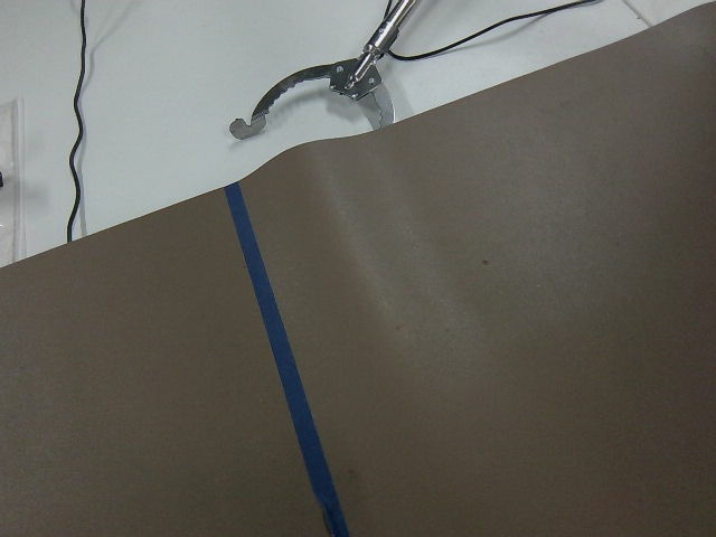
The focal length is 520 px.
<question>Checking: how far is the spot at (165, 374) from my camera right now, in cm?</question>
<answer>~28.2 cm</answer>
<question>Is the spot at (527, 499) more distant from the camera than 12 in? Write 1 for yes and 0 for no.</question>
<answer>0</answer>
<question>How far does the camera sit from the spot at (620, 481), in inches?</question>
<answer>~9.1 in</answer>
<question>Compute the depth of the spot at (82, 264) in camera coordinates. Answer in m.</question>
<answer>~0.322 m</answer>
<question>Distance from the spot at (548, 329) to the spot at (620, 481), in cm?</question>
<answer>~7.5 cm</answer>
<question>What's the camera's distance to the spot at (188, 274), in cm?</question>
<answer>~30.9 cm</answer>
